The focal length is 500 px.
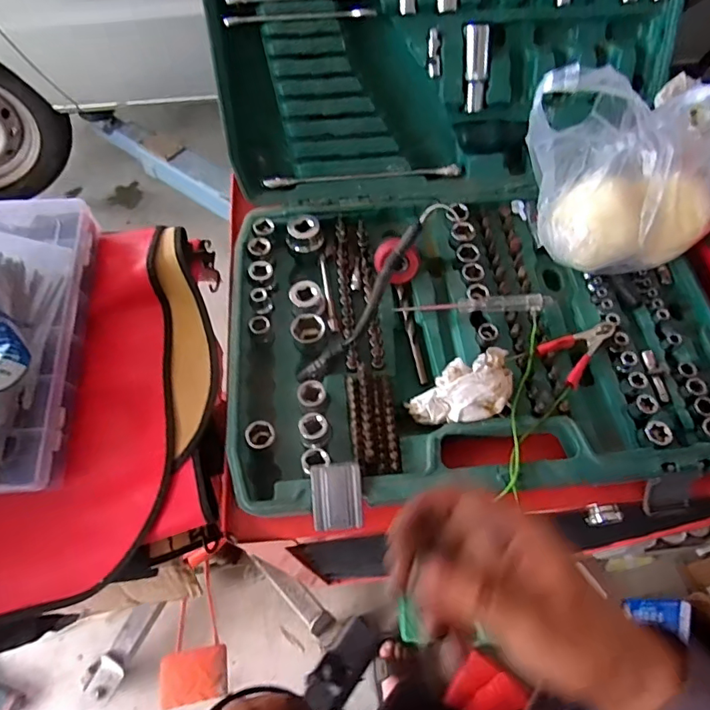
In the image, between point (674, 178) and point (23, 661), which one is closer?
point (674, 178)

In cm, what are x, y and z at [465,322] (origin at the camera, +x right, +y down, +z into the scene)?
(10.7, -3.2, 48.2)

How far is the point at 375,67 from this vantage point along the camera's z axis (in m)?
0.502

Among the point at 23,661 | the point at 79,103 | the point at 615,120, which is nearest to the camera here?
the point at 615,120

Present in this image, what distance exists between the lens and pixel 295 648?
1.252 m

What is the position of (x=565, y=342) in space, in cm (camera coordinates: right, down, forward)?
(19.8, -1.2, 46.3)

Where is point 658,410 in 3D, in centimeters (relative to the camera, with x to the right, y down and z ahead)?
(26.4, 4.8, 42.7)

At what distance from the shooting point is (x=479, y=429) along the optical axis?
0.421m

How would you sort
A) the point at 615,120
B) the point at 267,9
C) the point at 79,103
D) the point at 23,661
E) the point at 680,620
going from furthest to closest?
the point at 79,103
the point at 23,661
the point at 680,620
the point at 267,9
the point at 615,120

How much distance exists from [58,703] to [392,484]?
1355mm

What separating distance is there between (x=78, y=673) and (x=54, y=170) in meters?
1.585

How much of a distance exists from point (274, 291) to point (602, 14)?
0.439 meters

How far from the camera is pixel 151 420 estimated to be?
1.484 feet

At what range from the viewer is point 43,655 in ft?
4.061

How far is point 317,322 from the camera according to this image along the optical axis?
0.478m

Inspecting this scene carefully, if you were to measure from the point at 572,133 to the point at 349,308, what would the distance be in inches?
10.22

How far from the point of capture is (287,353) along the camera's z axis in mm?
480

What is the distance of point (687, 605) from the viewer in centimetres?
101.5

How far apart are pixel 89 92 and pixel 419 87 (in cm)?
131.0

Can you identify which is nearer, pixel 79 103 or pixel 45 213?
pixel 45 213

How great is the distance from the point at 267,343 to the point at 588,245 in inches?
12.43

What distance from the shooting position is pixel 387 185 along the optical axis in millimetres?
548

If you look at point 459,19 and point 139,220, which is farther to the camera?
point 139,220
